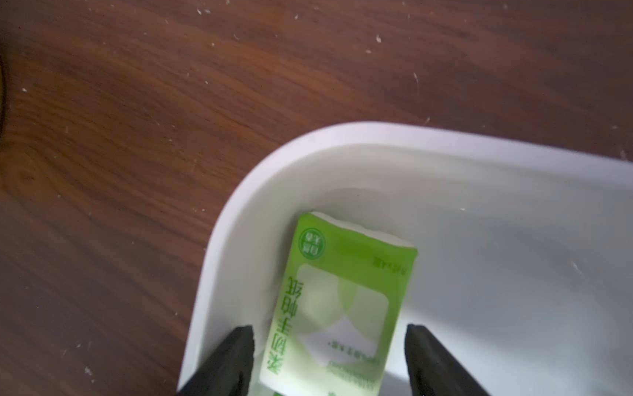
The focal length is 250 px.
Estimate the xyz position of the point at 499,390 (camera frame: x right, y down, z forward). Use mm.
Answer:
(83, 81, 112)

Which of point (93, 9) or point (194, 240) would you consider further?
point (93, 9)

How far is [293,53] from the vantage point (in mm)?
147

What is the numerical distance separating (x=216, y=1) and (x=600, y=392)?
0.882 ft

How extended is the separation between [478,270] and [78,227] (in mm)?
252

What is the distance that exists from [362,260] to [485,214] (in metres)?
0.063

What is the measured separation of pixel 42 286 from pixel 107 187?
88mm

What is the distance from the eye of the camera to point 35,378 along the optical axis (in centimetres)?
17.6

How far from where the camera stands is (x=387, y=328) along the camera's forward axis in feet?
0.320

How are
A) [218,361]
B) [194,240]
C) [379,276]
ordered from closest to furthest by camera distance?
[218,361] → [379,276] → [194,240]

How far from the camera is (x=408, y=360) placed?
0.309 feet

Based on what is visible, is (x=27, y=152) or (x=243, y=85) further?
(x=27, y=152)

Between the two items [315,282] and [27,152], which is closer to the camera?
[315,282]

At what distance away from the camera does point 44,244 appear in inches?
7.07

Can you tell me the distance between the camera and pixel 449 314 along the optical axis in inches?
4.66

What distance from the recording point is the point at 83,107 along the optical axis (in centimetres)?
17.8

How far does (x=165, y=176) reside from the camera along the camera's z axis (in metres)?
0.162

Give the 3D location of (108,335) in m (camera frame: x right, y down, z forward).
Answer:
(-0.141, 0.087, 0.166)

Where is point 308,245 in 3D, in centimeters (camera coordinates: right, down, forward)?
(-0.3, 1.9, 10.4)

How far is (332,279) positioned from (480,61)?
0.124 meters

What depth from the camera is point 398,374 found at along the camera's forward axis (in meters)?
0.122

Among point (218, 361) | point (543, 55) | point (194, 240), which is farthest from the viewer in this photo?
point (194, 240)
